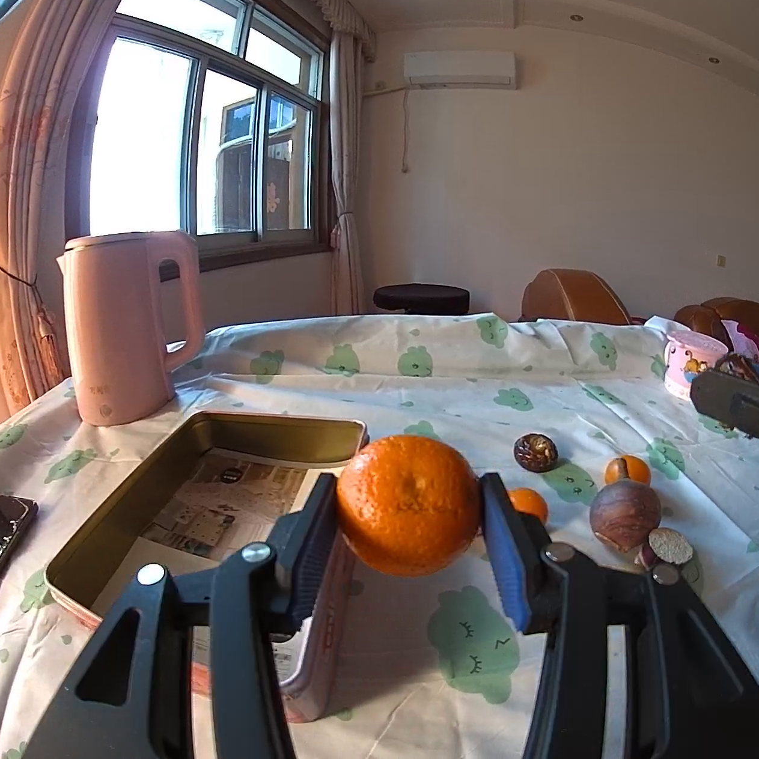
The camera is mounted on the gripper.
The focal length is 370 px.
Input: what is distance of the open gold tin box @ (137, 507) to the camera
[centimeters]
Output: Approximately 18.9 centimeters.
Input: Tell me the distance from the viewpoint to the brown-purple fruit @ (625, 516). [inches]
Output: Approximately 7.1 inches.
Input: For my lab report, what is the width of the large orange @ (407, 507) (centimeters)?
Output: Approximately 4.2 centimeters.
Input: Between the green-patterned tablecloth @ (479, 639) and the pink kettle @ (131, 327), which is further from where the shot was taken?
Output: The pink kettle.
